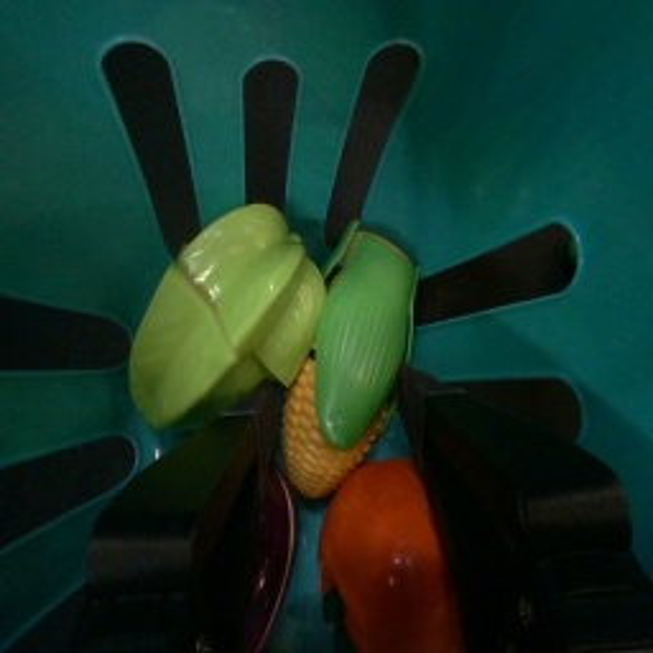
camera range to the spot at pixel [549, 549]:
71 mm
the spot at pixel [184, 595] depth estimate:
69 mm
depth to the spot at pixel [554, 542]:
71 mm
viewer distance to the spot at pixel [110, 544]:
70 mm
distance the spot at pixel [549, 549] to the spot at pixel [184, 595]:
65 mm
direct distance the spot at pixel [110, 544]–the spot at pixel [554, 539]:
79 mm
